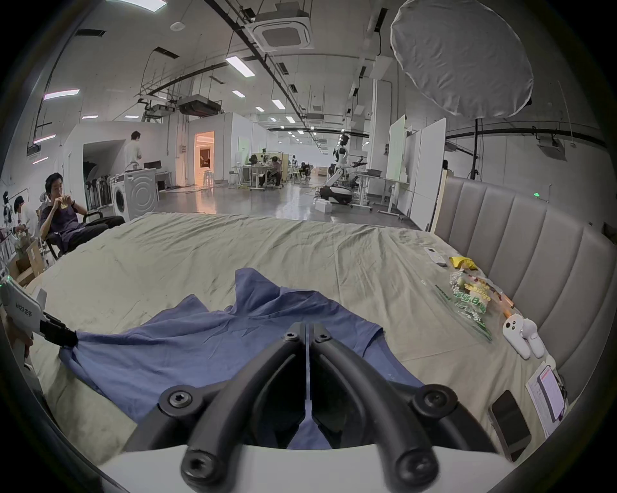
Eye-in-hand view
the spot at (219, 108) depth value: 521 centimeters
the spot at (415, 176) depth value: 284 centimeters
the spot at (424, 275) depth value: 50 centimeters
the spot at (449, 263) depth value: 57 centimeters
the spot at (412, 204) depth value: 301 centimeters
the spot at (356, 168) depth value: 379 centimeters
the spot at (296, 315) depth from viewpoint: 34 centimeters
